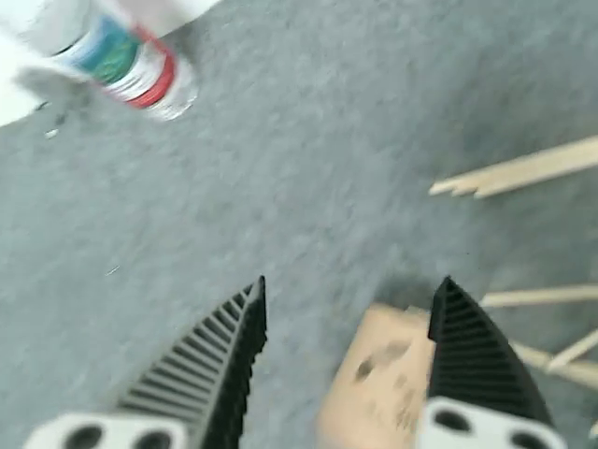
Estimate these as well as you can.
deeper of the spot at (453,86) and the spot at (222,85): the spot at (222,85)
deeper of the can seen at (122,61) and the spot at (486,348): the can seen at (122,61)
deeper of the spot at (237,55) and the spot at (587,173): the spot at (237,55)
dist the can seen at (122,61) to the spot at (486,348): 0.320 metres
the spot at (576,183) observed depth: 0.269 metres
depth to the spot at (533,80): 0.288 metres
